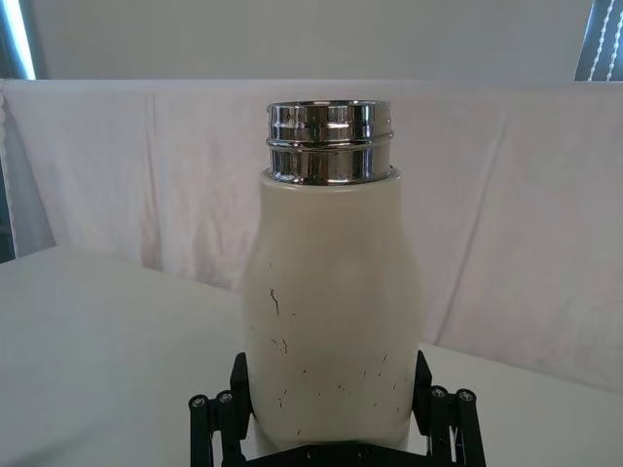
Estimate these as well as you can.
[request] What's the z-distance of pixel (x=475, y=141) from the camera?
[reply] I'd estimate 438 millimetres.
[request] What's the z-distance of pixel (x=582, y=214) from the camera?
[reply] I'd estimate 415 millimetres.
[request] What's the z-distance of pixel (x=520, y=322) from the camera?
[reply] I'd estimate 475 millimetres.
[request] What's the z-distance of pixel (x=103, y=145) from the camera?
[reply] I'd estimate 711 millimetres.
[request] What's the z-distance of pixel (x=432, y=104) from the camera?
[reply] I'd estimate 447 millimetres.
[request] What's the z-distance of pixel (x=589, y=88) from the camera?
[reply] I'd estimate 388 millimetres.
